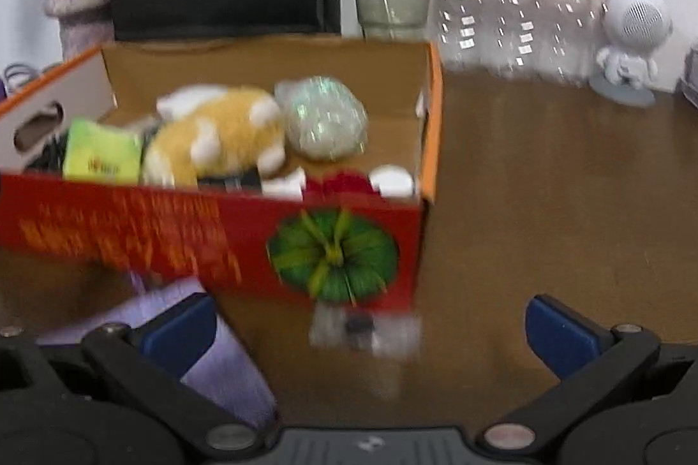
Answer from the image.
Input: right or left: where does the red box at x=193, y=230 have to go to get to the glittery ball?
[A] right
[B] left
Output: A
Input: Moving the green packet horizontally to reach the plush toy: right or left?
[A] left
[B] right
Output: B
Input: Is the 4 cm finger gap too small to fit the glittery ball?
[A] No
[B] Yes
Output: B
